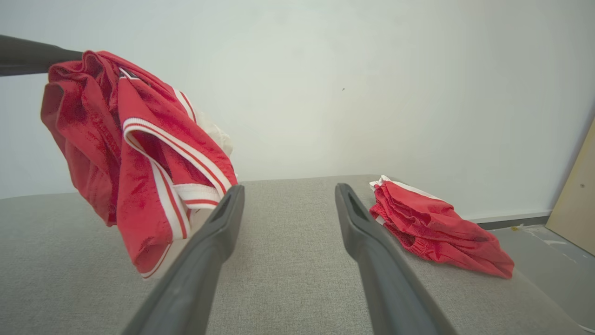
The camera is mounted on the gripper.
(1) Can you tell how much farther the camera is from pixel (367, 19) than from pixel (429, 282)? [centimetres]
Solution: Pixel (367, 19) is 30.4 cm farther back.
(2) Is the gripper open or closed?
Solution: Open
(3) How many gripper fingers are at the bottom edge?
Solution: Two
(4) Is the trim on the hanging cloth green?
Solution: No, it's white
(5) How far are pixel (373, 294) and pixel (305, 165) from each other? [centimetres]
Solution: Best guess: 64.3 cm.
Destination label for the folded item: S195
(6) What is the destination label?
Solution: S195
